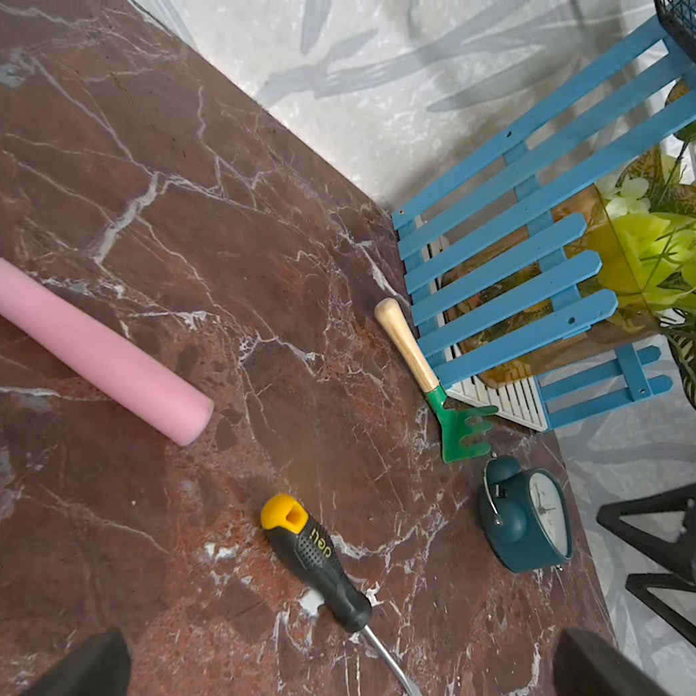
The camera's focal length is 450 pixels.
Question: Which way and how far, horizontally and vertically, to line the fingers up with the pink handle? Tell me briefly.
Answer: Jog 10.2 cm left and 2.0 cm up.

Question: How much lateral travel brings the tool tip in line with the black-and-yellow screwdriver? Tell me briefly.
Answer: That's 2.0 cm left.

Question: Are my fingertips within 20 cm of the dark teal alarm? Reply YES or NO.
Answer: NO.

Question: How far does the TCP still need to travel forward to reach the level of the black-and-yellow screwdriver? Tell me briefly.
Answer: Still 11.5 cm.

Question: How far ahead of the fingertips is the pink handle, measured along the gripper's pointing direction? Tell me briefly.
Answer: Estimated 11.5 cm.

